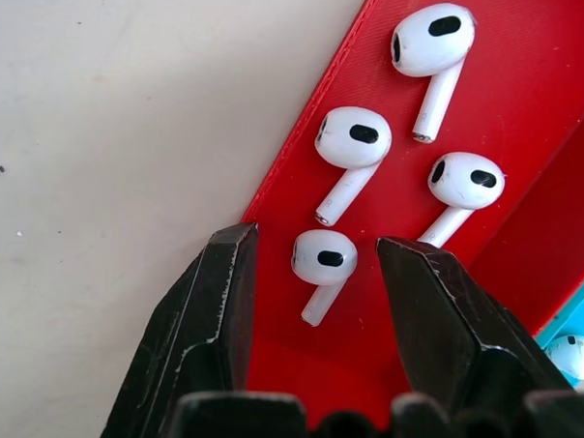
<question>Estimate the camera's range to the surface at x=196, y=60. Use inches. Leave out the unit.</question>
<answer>3.6</answer>
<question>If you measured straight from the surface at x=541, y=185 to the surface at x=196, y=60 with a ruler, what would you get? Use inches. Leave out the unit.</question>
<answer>3.9</answer>
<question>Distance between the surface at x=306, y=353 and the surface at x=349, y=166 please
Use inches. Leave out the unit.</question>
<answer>2.3</answer>
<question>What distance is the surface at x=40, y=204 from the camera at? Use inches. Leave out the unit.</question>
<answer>3.8</answer>
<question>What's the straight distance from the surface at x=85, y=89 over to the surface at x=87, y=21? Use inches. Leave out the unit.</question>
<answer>0.6</answer>
